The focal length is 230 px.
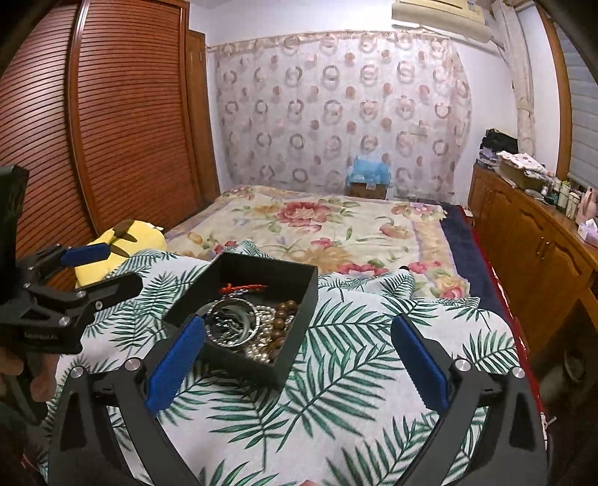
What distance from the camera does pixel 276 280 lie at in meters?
0.273

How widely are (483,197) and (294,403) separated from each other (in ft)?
6.518

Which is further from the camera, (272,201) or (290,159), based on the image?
(290,159)

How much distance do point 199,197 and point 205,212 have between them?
21.9cm

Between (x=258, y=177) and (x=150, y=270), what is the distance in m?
1.969

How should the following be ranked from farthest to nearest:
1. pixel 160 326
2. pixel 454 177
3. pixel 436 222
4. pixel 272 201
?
pixel 454 177 > pixel 272 201 > pixel 436 222 > pixel 160 326

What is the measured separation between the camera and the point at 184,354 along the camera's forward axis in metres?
0.087

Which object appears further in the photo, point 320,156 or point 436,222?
point 320,156

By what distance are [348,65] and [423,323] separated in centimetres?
200.1

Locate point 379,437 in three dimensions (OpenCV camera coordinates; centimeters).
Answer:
(6.9, 15.6, 13.8)

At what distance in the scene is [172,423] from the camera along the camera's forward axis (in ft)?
0.493

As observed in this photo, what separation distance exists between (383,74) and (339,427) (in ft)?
6.869

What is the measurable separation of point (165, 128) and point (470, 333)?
1.356m

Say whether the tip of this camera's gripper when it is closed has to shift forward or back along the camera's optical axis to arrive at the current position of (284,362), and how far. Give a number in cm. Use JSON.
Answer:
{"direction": "forward", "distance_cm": 4.9}

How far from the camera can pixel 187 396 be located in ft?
0.583

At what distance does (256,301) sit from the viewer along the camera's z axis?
0.925ft

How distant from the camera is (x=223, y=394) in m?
0.184

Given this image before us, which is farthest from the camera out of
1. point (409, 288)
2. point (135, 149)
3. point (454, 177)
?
point (454, 177)

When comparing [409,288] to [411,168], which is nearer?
[409,288]

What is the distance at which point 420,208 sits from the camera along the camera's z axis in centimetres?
115.4

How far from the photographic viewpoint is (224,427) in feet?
0.505

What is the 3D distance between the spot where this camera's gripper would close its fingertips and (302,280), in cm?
13.0

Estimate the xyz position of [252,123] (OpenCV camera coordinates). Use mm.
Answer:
(-417, -1193, 1871)

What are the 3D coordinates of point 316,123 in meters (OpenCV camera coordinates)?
(0.161, -1.098, 1.752)

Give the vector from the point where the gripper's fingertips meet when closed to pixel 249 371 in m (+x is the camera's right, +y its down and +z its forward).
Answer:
(-0.043, 0.065, 0.046)

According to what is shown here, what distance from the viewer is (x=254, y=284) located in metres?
0.286

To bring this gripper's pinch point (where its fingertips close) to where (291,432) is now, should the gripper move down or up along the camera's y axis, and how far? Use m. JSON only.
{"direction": "down", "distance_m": 0.117}
